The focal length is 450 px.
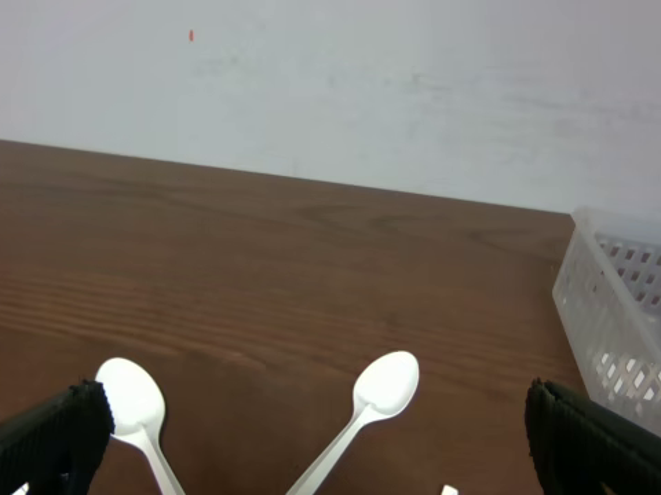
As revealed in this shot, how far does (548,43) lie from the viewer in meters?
0.510

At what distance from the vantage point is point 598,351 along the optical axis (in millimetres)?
332

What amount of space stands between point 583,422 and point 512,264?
445 millimetres

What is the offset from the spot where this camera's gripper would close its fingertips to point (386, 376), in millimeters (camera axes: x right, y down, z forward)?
(43, 56, 220)

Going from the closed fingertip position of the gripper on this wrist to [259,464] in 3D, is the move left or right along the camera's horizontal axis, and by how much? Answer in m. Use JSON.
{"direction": "left", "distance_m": 0.037}

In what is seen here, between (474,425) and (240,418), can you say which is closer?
(240,418)

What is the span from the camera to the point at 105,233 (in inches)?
17.48

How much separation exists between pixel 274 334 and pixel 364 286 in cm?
10.8

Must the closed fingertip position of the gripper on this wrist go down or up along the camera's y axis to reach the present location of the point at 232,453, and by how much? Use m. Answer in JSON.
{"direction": "down", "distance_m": 0.088}

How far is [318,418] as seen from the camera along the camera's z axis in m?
0.291

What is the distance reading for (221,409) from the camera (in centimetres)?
28.6

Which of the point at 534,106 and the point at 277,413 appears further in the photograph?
the point at 534,106

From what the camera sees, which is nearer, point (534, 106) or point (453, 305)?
point (453, 305)

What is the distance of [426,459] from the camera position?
27.7 centimetres

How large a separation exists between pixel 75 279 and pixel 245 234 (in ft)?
0.555

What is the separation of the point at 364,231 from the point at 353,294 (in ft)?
0.403

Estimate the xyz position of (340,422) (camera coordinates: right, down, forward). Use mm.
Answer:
(6, 114, 291)

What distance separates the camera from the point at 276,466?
0.849 feet

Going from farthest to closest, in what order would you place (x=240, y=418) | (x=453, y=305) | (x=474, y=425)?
(x=453, y=305), (x=474, y=425), (x=240, y=418)

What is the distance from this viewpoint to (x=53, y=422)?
0.244ft

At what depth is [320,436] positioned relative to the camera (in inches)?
11.02

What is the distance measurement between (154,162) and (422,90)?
366mm

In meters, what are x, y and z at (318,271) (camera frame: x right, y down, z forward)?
(-0.012, 0.023, 0.436)

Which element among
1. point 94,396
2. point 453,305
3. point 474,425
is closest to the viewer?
point 94,396

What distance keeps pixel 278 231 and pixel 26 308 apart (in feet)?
0.805

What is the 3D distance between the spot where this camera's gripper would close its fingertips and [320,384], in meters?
0.230

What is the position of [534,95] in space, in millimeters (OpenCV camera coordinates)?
(244, -182, 542)
